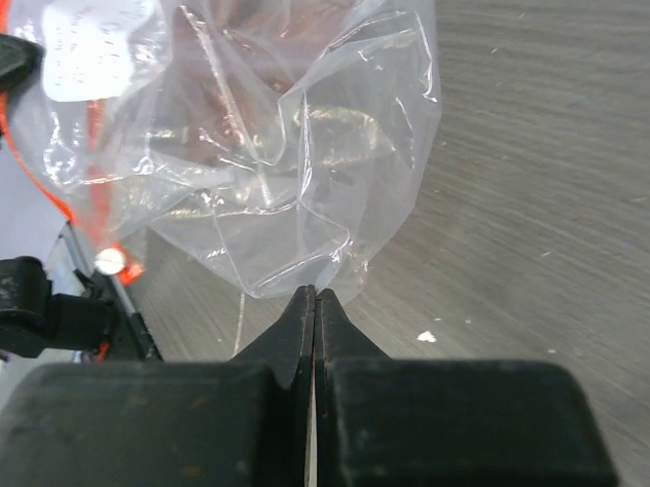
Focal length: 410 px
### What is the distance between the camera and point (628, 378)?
182 mm

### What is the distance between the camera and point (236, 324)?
356 mm

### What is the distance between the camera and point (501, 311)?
224 mm

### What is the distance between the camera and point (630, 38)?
225 mm

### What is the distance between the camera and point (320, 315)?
112 mm

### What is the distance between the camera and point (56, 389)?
33 mm

